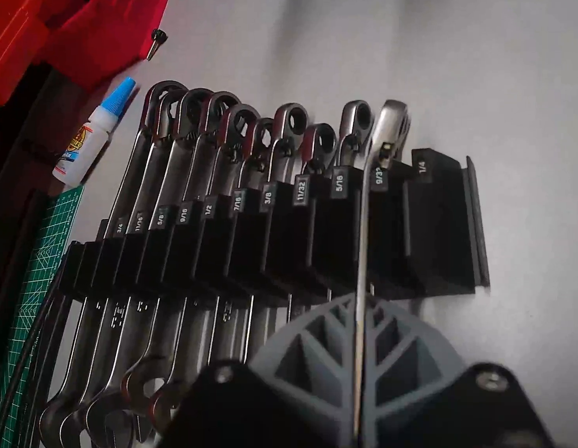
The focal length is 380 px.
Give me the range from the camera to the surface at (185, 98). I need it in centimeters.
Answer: 24.4 cm
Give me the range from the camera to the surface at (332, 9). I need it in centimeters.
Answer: 25.3 cm
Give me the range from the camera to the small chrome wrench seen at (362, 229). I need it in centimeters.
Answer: 13.4 cm
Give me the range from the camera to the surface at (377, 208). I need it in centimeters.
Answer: 14.2 cm
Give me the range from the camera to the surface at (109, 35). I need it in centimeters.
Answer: 35.6 cm
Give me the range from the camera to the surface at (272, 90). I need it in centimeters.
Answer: 25.0 cm
